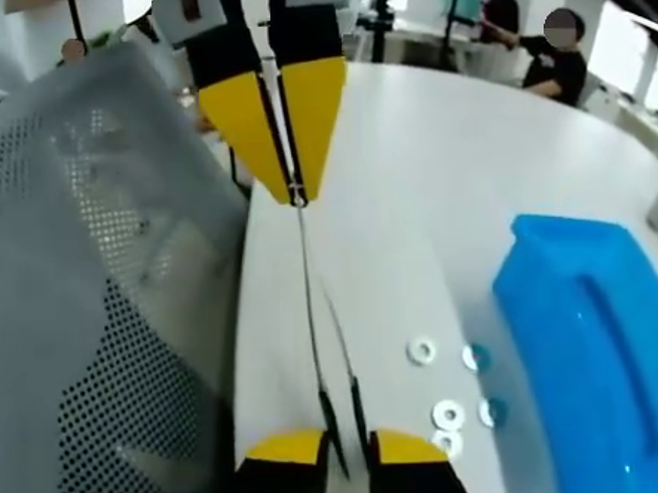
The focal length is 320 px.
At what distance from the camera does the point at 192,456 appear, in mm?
127 millimetres.

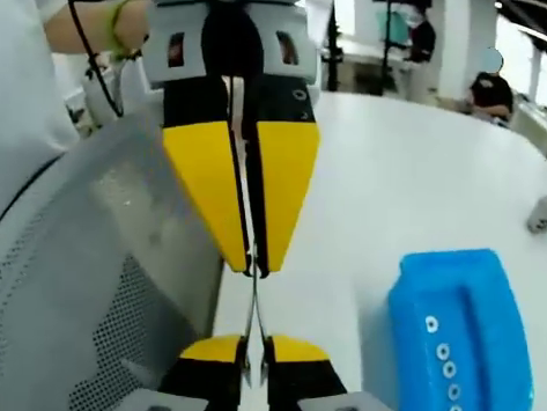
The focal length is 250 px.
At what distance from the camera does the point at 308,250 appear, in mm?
241 millimetres.

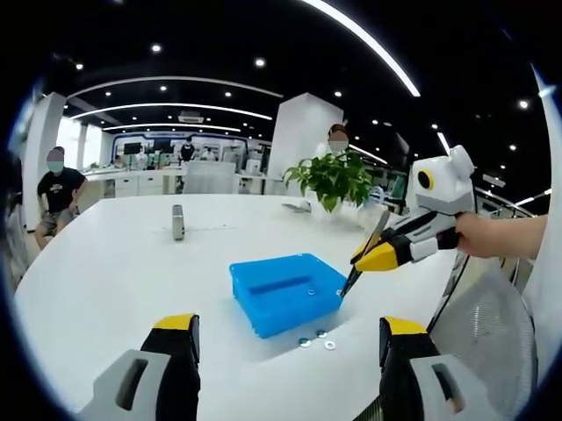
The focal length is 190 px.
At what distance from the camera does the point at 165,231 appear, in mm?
456 millimetres.

